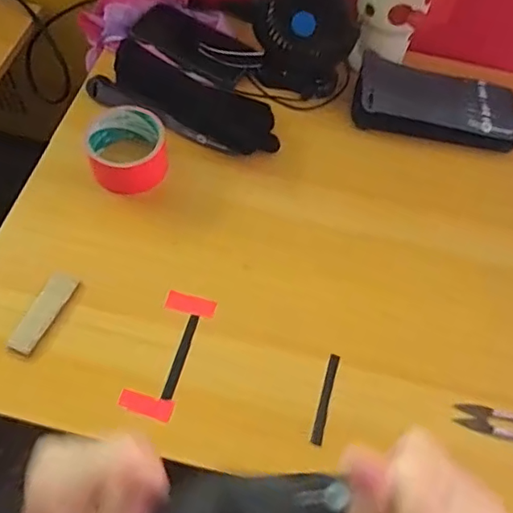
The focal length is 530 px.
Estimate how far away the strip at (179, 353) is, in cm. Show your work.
Edges: (195, 314), (165, 401)
Real size ≈ 8.6 cm
Size in the image = √((195 − 165)² + (401 − 314)²) = 92 px
Depth = focal length × real size ÷ size in the image = 530 × 8.6 ÷ 92 = 49.5 cm
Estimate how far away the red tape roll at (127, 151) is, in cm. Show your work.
Edges: (126, 106), (126, 195)
Real size ≈ 9.9 cm
Size in the image = 195 − 106 = 89 px
Depth = focal length × real size ÷ size in the image = 530 × 9.9 ÷ 89 = 59.0 cm
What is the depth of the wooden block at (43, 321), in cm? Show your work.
Edges: (69, 275), (14, 354)
Real size ≈ 9.1 cm
Size in the image = √((69 − 14)² + (354 − 275)²) = 96 px
Depth = focal length × real size ÷ size in the image = 530 × 9.1 ÷ 96 = 50.2 cm
